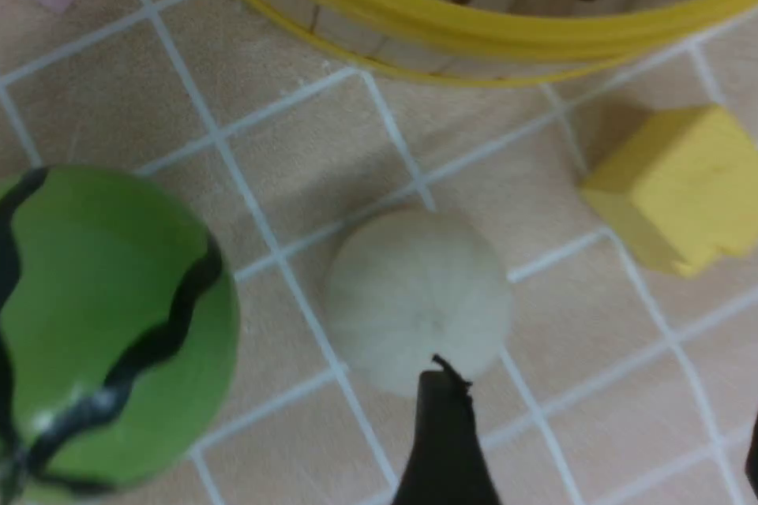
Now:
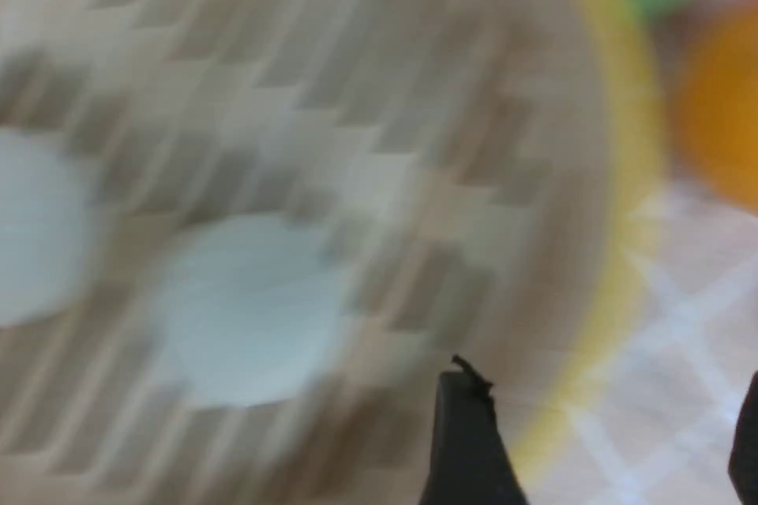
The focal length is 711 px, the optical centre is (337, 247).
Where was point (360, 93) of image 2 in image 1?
out of view
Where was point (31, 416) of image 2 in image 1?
out of view
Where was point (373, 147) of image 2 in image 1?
out of view
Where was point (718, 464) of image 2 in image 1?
on the gripper
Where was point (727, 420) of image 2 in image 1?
on the gripper
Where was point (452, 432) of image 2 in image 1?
on the gripper
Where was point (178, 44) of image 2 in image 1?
out of view
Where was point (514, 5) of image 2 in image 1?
out of view
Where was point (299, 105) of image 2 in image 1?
out of view
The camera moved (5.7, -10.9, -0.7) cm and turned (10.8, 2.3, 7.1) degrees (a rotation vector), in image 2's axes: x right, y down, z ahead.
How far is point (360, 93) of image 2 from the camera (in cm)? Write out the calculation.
Match in image 1: out of view, so can't triangulate
Estimated depth: about 22.2 cm
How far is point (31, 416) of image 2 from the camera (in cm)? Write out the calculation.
Match in image 1: out of view, so can't triangulate
Estimated depth: about 20.9 cm
